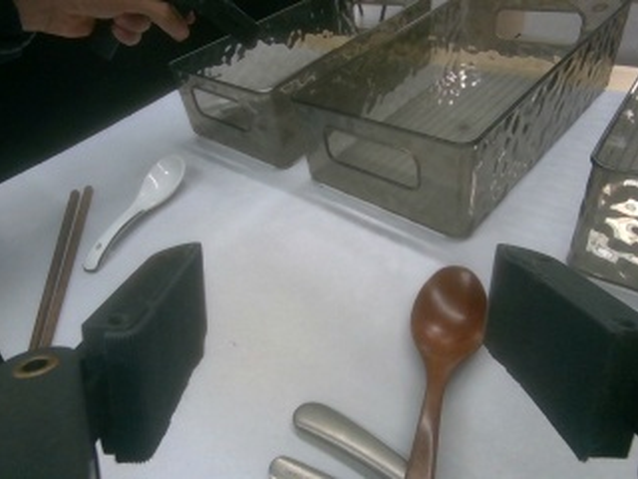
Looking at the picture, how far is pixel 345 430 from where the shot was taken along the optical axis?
0.212 meters

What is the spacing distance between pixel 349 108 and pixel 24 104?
1.004 metres

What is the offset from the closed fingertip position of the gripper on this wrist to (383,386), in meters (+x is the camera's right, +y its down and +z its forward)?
(0.029, 0.072, 0.121)

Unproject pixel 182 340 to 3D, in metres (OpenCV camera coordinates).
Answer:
(-0.026, 0.020, 0.083)

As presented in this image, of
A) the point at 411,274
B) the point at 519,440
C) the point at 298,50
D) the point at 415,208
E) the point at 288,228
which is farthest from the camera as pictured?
the point at 298,50

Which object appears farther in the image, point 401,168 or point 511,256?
point 401,168

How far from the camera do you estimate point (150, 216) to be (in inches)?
15.28

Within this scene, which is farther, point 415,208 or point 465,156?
point 415,208

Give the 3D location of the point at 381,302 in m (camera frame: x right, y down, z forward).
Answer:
(0.039, 0.040, 0.274)

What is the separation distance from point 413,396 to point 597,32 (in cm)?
30.0

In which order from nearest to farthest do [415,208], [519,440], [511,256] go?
[511,256], [519,440], [415,208]

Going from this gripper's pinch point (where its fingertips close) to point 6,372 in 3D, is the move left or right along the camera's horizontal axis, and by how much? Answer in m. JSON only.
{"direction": "left", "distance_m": 0.050}

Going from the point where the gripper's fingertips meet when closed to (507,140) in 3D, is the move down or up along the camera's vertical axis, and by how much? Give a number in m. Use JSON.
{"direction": "up", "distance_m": 0.069}

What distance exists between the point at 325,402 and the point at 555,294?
0.177m

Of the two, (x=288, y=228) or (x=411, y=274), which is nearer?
(x=411, y=274)

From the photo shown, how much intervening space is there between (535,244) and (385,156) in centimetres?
11.8

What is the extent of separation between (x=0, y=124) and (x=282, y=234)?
1.039 m

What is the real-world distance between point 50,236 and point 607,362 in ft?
1.438

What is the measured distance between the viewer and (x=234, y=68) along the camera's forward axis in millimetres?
491

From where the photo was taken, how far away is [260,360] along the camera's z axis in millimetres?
258

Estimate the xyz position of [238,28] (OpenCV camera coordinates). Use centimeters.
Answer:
(-7.4, -19.4, 39.6)

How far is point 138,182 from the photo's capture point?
1.420 feet

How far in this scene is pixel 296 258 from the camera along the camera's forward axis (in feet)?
1.036

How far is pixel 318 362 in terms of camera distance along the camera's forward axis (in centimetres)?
25.1

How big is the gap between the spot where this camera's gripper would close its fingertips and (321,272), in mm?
190

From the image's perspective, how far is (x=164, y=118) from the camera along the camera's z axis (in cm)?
53.0

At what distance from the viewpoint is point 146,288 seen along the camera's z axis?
7.6 centimetres
